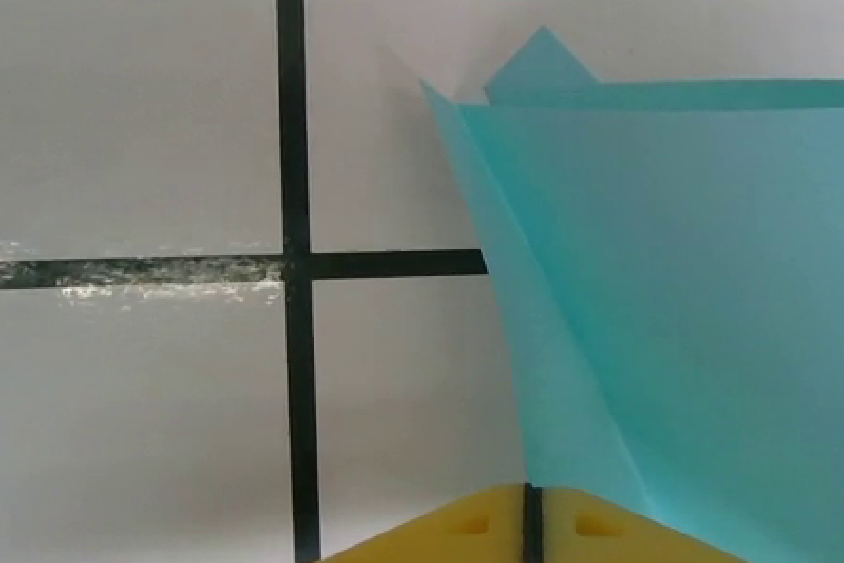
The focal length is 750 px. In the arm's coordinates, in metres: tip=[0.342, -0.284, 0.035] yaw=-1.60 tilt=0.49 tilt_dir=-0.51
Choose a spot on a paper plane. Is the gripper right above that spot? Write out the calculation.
Paper plane: pixel (812, 362)
Going straight down, the gripper lands at: (492, 459)
Error right in the picture ≈ 0.050 m
Error up in the picture ≈ 0.015 m
Picture right, in the arm's axes = (cos(yaw), sin(yaw)) = (cos(-1.60), sin(-1.60)) = (-0.029, -1.000)
Picture up, in the arm's axes = (-sin(yaw), cos(yaw)) = (1.000, -0.029)
Move = error right × picture right + error up × picture up = 0.050 × (-0.029, -1.000) + 0.015 × (1.000, -0.029) = (0.014, -0.050) m
Target = tip + move = (0.342, -0.284) + (0.014, -0.050) = (0.356, -0.334) m
Length of the move = √(0.014² + (-0.050)²) = 0.052 m
Lined up (within 0.02 m)? 0.052 ≥ 0.02, so no
